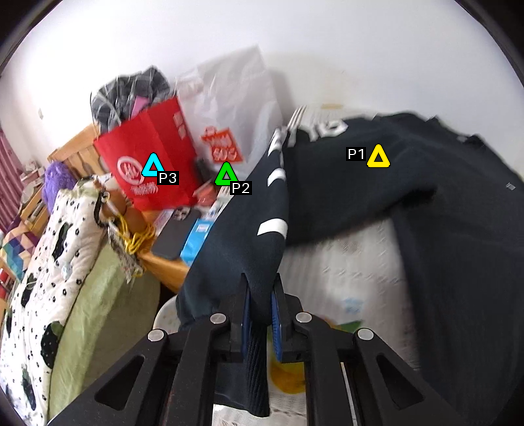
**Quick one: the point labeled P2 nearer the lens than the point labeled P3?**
no

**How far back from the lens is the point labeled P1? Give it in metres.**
Depth: 0.215 m.

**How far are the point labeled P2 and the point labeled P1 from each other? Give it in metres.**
Looks like 0.361 m.

